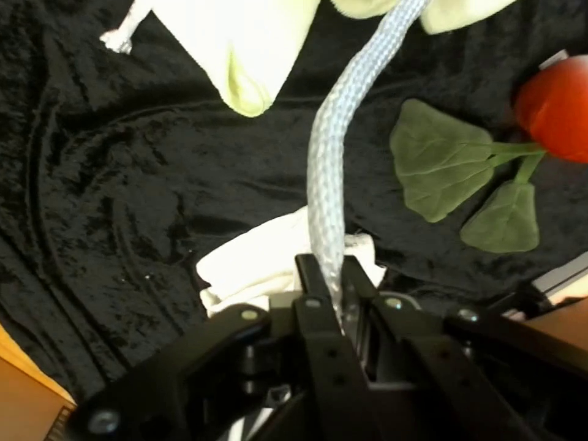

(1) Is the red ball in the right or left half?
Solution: right
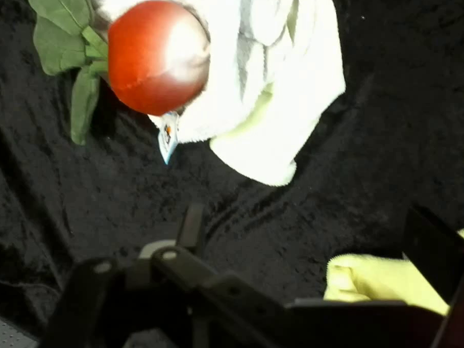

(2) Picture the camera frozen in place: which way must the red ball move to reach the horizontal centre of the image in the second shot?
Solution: right
